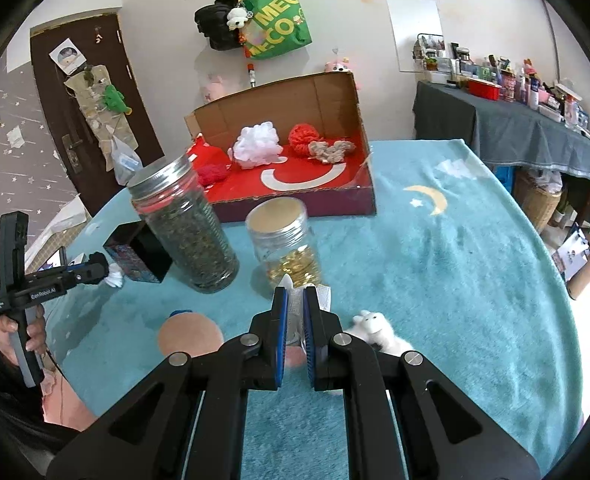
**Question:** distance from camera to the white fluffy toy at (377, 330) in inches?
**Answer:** 5.4 inches

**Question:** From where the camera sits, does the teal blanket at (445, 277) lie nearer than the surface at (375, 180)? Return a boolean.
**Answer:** true

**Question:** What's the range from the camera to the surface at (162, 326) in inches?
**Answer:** 6.3 inches

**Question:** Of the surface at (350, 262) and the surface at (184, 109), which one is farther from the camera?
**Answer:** the surface at (184, 109)

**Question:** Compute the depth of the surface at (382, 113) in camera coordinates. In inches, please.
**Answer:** 43.2 inches

